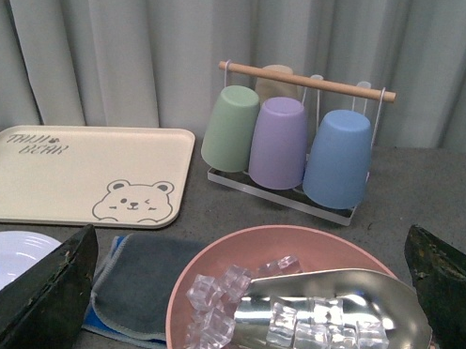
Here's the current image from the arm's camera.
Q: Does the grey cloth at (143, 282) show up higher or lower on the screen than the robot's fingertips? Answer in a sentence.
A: The grey cloth at (143, 282) is lower in the photo.
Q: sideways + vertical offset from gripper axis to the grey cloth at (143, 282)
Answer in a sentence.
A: To face the grey cloth at (143, 282) head-on, the hand should translate 3.4 inches left and 10.5 inches down.
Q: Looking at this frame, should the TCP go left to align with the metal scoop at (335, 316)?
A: Nope.
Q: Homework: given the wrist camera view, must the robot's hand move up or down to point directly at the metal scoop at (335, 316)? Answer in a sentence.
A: In this camera frame, the fingers aim at the metal scoop at (335, 316) once they move down.
